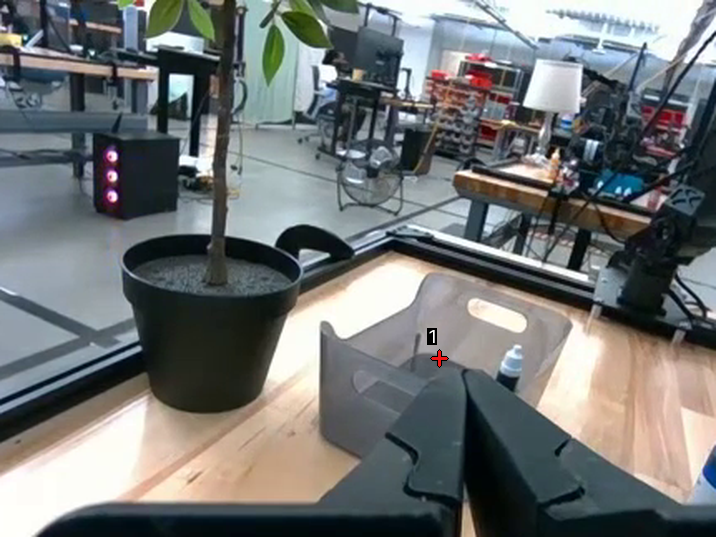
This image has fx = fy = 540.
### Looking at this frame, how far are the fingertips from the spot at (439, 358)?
About 0.424 meters

